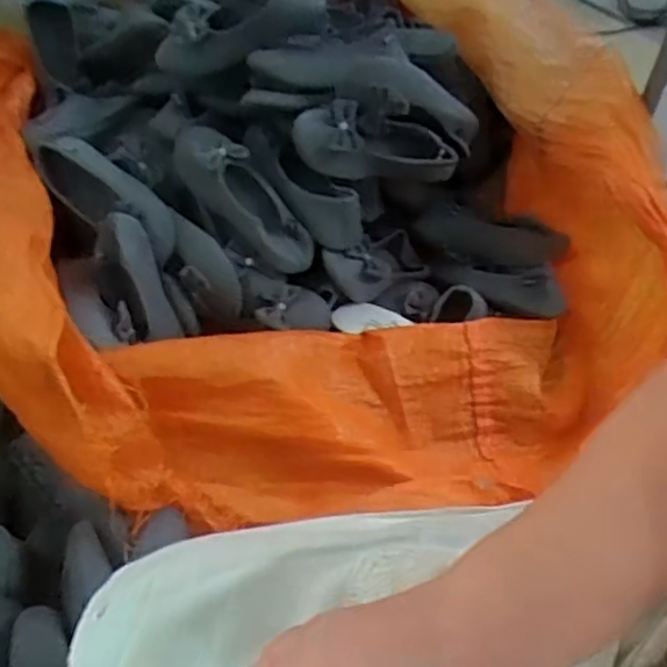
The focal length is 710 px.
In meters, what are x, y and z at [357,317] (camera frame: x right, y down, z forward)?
(0.033, -0.022, 0.989)

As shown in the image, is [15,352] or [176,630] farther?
[15,352]

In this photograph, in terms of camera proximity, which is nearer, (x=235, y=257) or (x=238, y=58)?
(x=235, y=257)

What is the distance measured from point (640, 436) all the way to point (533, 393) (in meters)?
0.647

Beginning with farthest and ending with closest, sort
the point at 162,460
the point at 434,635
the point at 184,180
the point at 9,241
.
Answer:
the point at 184,180 > the point at 162,460 > the point at 9,241 > the point at 434,635

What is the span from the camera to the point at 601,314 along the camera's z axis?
1.136 metres

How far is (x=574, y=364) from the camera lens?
1.039 m

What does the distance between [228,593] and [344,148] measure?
2.395 feet

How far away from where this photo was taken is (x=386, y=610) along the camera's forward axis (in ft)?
0.869

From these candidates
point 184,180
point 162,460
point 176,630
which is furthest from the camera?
point 184,180

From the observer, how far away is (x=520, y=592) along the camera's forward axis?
27.1 centimetres

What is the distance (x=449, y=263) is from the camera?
3.617 ft

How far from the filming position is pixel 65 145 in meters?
1.019

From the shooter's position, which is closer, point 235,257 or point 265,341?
point 265,341

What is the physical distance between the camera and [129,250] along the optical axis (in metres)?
0.902

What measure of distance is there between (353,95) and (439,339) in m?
0.359

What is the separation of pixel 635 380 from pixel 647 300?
0.374ft

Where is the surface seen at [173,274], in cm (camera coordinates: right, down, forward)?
(-21.1, -7.8, 93.8)

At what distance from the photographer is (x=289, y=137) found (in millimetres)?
1024

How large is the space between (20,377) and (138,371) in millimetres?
150

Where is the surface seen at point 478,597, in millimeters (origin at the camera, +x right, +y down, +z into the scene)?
(55, 101, 270)

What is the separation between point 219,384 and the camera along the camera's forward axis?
2.674 ft

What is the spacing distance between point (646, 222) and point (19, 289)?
0.781 meters
